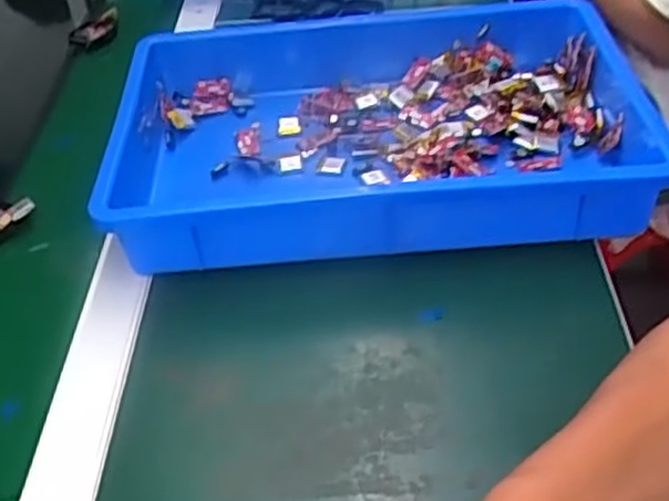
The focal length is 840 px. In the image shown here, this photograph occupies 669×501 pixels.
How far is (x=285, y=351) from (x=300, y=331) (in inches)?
0.71

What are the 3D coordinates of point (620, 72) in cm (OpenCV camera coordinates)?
(21.7, -13.5, 63.8)

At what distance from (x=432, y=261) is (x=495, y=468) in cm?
16.5

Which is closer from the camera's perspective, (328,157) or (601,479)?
(601,479)

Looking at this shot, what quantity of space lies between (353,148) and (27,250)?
0.858 ft

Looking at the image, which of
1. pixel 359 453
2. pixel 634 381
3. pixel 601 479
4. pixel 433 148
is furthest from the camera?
pixel 433 148

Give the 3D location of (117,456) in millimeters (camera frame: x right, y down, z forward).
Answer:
(-117, 112, 453)

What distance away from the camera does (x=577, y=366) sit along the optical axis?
48.4 cm

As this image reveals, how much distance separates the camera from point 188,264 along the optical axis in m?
0.560

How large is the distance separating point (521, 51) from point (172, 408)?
0.415 metres

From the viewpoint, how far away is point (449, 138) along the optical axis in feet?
2.068

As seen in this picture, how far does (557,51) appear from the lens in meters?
0.701

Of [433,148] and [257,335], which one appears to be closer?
[257,335]

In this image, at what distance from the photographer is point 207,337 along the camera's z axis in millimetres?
531

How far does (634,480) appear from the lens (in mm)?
371

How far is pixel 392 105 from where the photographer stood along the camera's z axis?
0.688 metres

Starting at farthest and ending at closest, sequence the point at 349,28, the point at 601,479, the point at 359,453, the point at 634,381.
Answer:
the point at 349,28
the point at 359,453
the point at 634,381
the point at 601,479

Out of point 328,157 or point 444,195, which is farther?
point 328,157

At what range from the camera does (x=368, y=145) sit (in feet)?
2.134

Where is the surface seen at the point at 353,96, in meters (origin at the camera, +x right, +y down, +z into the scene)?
(0.016, -0.129, 0.704)

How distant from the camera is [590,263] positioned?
0.545m

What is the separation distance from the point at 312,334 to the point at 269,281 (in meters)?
0.058

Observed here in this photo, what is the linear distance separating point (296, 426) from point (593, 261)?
224 millimetres
